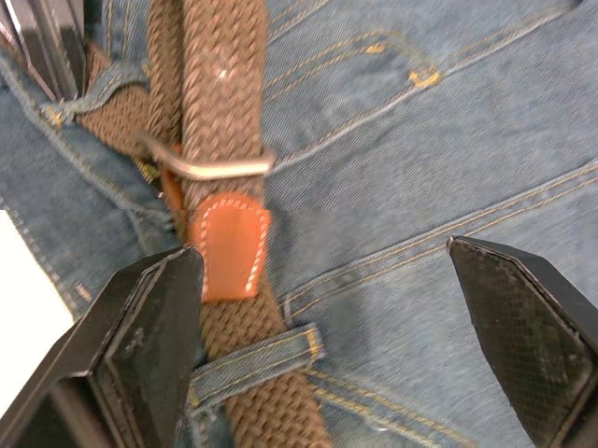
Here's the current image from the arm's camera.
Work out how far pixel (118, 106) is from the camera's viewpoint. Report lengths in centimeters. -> 15.0 cm
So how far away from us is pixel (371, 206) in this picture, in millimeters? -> 165 mm
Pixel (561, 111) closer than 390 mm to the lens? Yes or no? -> yes
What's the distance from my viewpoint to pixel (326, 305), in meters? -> 0.150 m
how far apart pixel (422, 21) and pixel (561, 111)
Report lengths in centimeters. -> 9.0 cm
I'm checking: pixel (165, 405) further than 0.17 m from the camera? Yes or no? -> no
